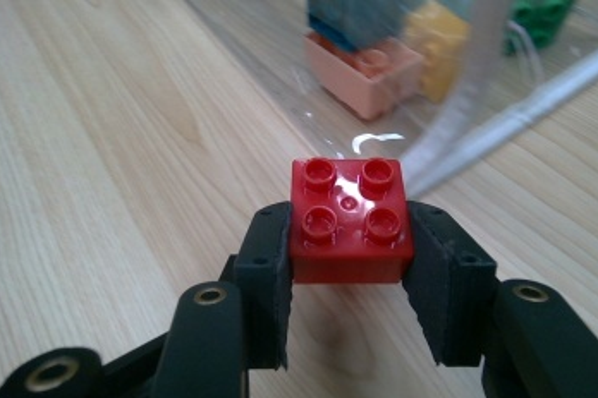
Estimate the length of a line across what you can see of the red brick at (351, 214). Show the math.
True size ≈ 3.2 cm
Opposite edges: (351, 160), (351, 282)
Apparent size = 282 − 160 = 122 px
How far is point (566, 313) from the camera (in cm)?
6.0
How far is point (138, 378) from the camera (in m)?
0.060
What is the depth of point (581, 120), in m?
0.174
